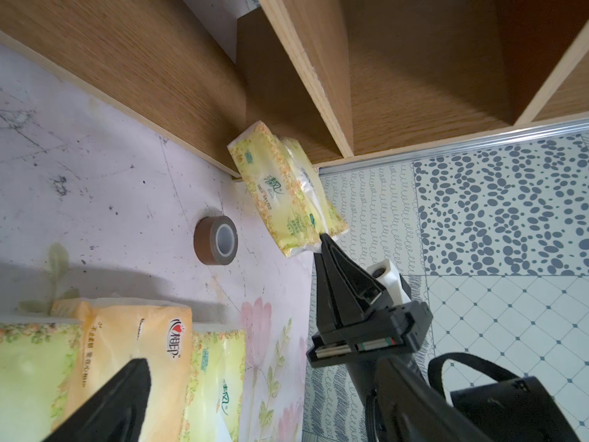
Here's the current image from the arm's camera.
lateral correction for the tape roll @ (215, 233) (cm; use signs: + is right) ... -5.6
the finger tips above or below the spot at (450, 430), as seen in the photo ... above
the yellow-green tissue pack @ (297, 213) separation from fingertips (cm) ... 15.8
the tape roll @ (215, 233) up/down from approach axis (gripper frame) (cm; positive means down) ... 5.7
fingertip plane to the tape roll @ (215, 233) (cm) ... 20.4
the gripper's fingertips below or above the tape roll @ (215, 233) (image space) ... below
